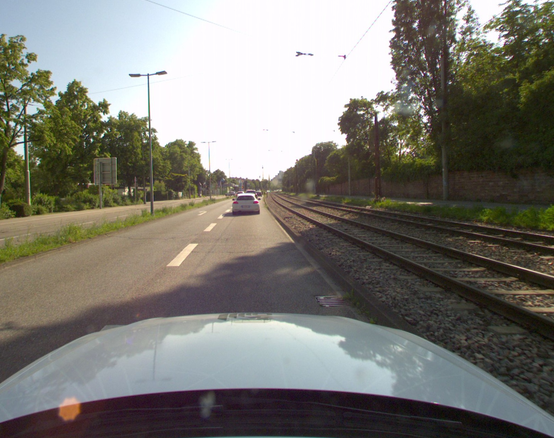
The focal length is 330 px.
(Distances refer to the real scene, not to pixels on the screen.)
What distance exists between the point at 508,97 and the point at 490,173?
4.63 m

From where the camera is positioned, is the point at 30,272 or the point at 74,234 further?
the point at 74,234

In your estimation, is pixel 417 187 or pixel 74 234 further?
pixel 417 187

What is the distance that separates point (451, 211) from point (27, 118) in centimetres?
2659

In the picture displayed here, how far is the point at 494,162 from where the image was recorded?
20.6 metres

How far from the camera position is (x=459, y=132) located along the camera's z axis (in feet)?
75.8

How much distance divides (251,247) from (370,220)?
791 cm

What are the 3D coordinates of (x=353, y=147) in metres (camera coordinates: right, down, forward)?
(9.38, -8.97, 42.54)

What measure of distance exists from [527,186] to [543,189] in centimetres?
106

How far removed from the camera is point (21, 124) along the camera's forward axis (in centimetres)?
2074

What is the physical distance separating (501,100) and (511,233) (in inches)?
585

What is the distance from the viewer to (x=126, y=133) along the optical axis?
47.2m

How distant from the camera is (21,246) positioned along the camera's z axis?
7.81 m

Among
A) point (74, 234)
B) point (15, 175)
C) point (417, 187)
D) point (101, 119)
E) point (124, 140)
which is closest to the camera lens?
point (74, 234)

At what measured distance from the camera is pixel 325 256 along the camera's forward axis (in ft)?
23.6

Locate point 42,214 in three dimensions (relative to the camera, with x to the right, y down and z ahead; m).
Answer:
(-20.56, -0.32, 27.02)

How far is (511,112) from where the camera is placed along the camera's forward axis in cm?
1939

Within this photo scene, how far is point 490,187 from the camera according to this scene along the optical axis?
72.0 feet

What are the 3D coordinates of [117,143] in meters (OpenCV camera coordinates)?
(-25.94, -11.96, 50.02)

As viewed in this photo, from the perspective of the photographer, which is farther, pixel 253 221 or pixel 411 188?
pixel 411 188

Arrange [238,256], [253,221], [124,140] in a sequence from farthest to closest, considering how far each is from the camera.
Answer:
[124,140]
[253,221]
[238,256]

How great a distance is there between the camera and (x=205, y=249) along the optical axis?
876 centimetres

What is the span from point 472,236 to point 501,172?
46.5ft
